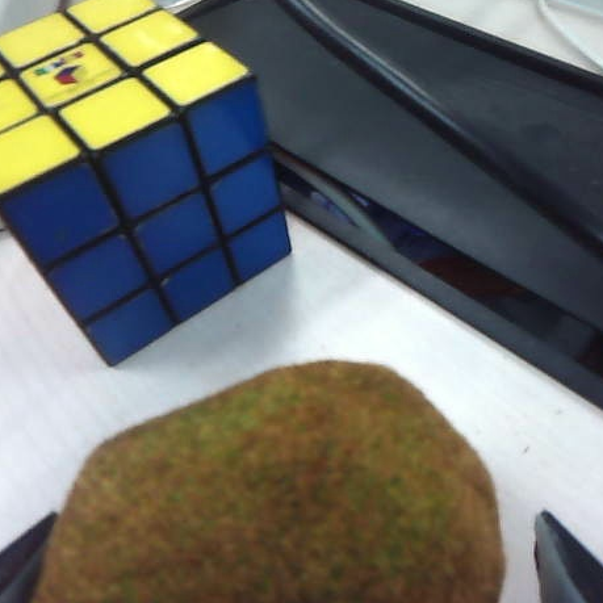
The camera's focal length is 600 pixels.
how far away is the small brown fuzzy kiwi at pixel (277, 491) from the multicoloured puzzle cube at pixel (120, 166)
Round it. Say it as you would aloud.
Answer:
seven centimetres
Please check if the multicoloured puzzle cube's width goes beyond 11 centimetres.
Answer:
nope
